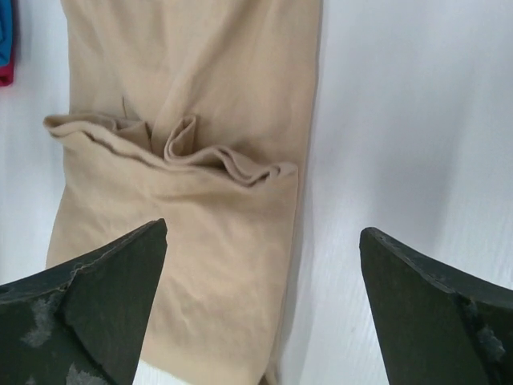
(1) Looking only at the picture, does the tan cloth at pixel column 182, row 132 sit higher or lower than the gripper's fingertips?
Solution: The tan cloth at pixel column 182, row 132 is higher in the picture.
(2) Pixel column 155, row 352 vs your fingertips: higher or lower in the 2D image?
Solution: Pixel column 155, row 352 is lower in the 2D image.
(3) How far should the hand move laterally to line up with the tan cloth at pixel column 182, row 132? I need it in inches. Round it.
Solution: The left/right displacement of the tan cloth at pixel column 182, row 132 relative to the tool tip is 2 inches to the left.
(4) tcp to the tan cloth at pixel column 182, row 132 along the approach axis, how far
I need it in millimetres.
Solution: Measured along the approach axis, the fingertips are short of the tan cloth at pixel column 182, row 132 by 104 millimetres.
